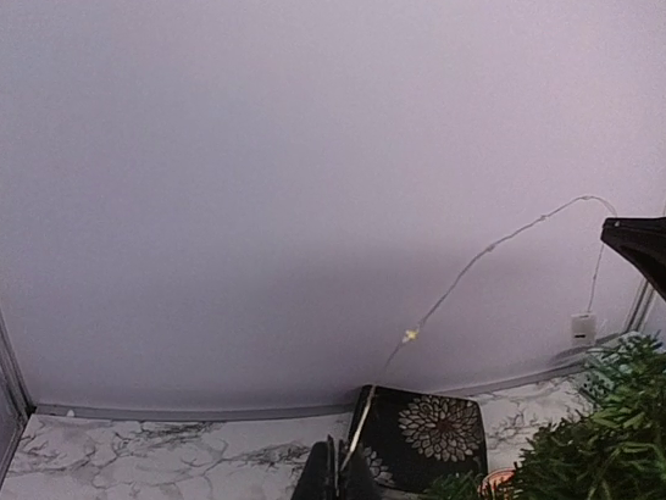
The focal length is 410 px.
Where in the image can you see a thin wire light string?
(410, 334)

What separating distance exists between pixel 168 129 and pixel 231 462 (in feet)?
1.396

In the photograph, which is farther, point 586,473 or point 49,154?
point 49,154

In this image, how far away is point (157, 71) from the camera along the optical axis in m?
0.402

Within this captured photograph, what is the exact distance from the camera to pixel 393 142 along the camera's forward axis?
0.493 m

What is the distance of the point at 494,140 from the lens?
52.1 centimetres

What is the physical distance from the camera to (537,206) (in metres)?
0.577

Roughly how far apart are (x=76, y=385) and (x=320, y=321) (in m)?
0.394

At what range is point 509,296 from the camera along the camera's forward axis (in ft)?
2.066

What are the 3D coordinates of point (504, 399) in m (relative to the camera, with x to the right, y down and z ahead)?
(0.298, 0.261, 0.643)

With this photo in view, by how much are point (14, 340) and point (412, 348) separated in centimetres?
61.7

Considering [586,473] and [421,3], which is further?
[421,3]

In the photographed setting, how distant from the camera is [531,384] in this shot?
2.230 feet

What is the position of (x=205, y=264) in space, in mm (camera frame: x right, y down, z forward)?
(-160, 18, 501)

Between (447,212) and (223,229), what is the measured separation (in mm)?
295

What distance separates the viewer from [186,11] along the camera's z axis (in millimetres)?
383

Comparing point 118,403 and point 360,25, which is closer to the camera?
point 360,25

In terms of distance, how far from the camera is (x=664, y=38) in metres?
0.509
